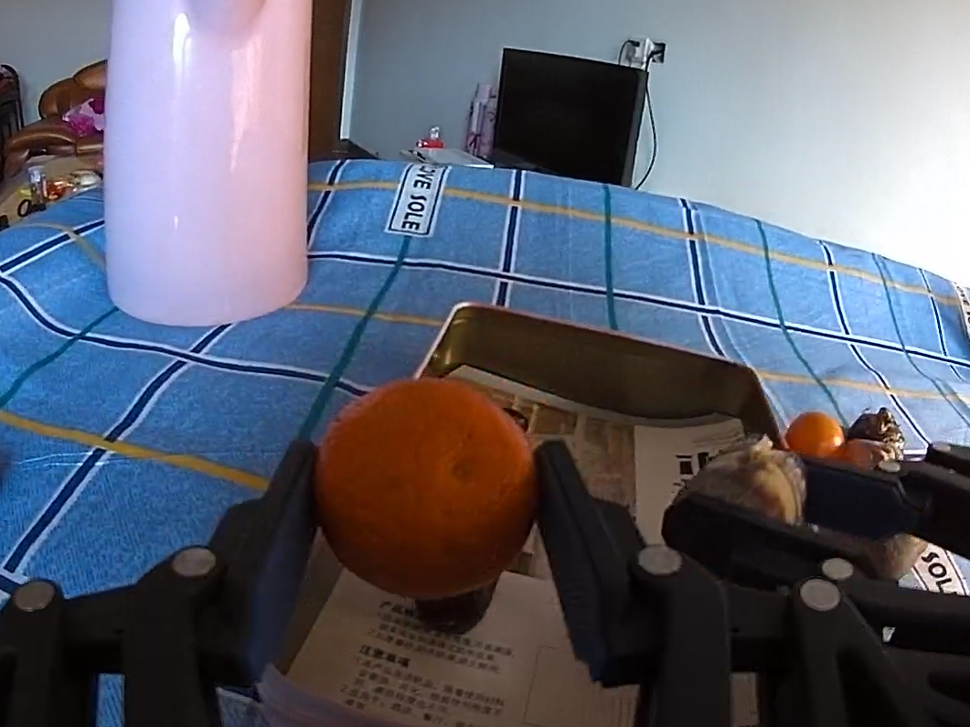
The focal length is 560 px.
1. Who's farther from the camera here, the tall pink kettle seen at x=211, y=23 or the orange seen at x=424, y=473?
The tall pink kettle
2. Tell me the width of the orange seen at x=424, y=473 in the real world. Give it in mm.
43 mm
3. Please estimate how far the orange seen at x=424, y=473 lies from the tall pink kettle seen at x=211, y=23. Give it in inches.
9.9 in
